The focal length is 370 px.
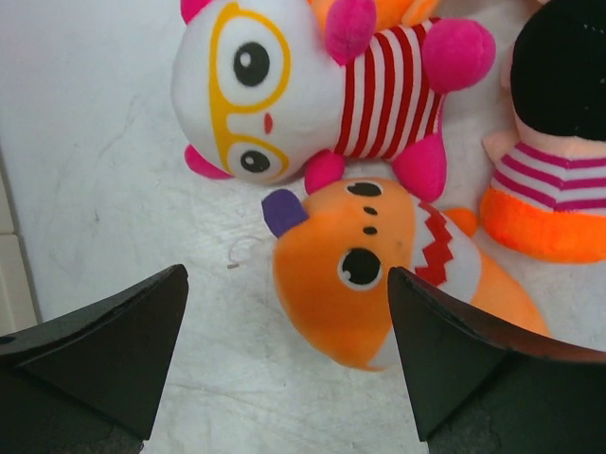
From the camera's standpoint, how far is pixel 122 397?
97 mm

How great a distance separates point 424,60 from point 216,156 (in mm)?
140

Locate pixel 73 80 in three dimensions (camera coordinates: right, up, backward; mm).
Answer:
(-194, 128, -313)

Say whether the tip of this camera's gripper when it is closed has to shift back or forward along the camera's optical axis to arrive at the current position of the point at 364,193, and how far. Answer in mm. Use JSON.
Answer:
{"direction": "forward", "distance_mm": 76}

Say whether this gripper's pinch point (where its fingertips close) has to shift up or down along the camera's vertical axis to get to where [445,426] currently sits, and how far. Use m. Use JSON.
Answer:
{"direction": "down", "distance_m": 0.031}

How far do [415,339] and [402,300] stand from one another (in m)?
0.018

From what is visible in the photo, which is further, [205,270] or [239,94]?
[205,270]

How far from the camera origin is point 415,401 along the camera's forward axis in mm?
116

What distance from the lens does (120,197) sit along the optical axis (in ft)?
1.011

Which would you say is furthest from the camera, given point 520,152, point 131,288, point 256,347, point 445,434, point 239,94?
point 256,347

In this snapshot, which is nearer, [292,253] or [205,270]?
[292,253]

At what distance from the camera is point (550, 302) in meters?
0.281

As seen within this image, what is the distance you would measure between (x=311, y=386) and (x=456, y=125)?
23.5cm

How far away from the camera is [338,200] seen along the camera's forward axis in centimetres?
22.0

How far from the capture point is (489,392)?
0.231ft

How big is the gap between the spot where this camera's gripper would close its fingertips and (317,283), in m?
0.059

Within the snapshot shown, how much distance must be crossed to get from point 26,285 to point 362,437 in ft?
0.984

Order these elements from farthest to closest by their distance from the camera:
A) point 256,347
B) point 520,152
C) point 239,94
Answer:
1. point 256,347
2. point 520,152
3. point 239,94

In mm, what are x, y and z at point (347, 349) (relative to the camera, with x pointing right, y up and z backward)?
(26, -65, -205)

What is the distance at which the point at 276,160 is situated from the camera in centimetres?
24.0

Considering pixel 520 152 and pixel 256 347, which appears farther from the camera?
pixel 256 347

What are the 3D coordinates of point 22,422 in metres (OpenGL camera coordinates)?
(-0.049, -0.033, -0.064)

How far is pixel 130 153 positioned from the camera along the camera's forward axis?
30.8cm

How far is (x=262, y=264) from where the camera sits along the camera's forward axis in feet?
0.980

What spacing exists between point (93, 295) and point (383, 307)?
24.4cm

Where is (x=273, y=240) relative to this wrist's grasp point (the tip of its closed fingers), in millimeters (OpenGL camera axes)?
(-17, 10, -149)

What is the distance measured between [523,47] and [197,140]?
203 mm
